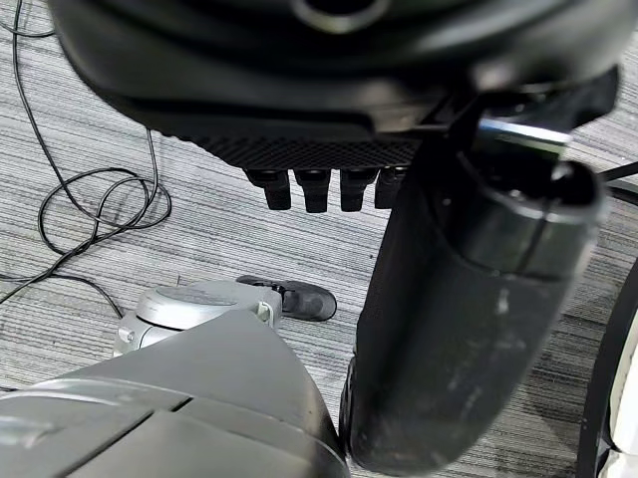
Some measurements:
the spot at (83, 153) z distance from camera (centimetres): 52.8
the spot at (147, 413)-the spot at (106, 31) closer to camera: spot at (106, 31)
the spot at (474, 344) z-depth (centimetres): 4.8
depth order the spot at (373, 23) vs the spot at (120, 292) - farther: spot at (120, 292)
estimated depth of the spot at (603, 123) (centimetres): 63.1
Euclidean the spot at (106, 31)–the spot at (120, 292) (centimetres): 59.8
